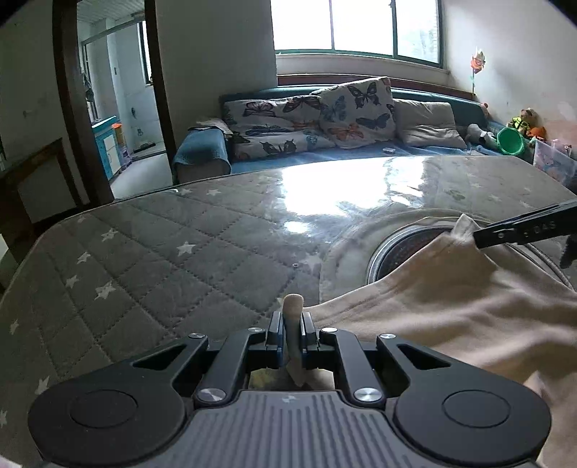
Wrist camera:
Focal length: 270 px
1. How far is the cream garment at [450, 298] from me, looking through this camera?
197 millimetres
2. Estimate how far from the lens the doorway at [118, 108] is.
2911 millimetres
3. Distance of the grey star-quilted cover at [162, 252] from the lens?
272 millimetres
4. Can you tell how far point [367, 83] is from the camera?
1509 millimetres
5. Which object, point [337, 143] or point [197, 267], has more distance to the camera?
point [337, 143]
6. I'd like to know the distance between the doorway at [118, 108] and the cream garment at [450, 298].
4382 millimetres
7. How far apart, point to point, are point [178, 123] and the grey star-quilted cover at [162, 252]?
1746 millimetres
